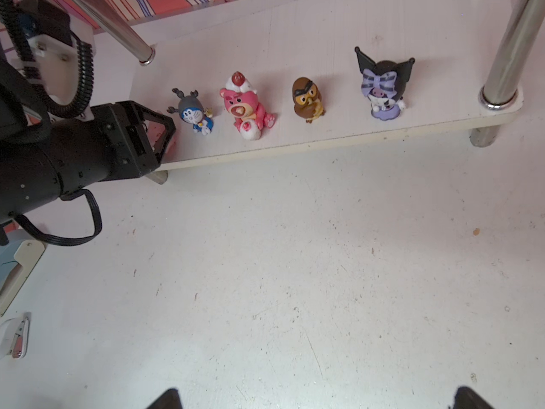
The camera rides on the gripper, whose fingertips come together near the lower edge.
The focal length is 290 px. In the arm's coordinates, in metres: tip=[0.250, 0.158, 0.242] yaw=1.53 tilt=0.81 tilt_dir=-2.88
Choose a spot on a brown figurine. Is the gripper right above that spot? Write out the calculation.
Brown figurine: at (307, 99)
Spot straight below the gripper: (379, 357)
Error right in the image ~ -0.051 m
Error up in the image ~ 0.237 m
Image right, in the arm's axes = (cos(yaw), sin(yaw)) = (cos(1.53), sin(1.53)) = (0.041, 0.999)
Image up, in the arm's axes = (-sin(yaw), cos(yaw)) = (-0.999, 0.041)
Move = error right * image right + error up * image up = -0.051 * (0.041, 0.999) + 0.237 * (-0.999, 0.041) = (-0.239, -0.041) m
Target = tip + move = (0.250, 0.158) + (-0.239, -0.041) = (0.011, 0.117) m
Length of the move = sqrt((-0.239)**2 + (-0.041)**2) = 0.242 m
Lined up (within 0.02 m)? 0.242 >= 0.02, so no
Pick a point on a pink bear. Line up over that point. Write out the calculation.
Pink bear: at (245, 105)
Spot straight below the gripper: (379, 357)
Error right in the image ~ -0.120 m
Error up in the image ~ 0.241 m
Image right, in the arm's axes = (cos(yaw), sin(yaw)) = (cos(1.53), sin(1.53)) = (0.041, 0.999)
Image up, in the arm's axes = (-sin(yaw), cos(yaw)) = (-0.999, 0.041)
Move = error right * image right + error up * image up = -0.120 * (0.041, 0.999) + 0.241 * (-0.999, 0.041) = (-0.246, -0.110) m
Target = tip + move = (0.250, 0.158) + (-0.246, -0.110) = (0.004, 0.048) m
Length of the move = sqrt((-0.246)**2 + (-0.110)**2) = 0.269 m
Already lined up (within 0.02 m)? 0.269 >= 0.02, so no
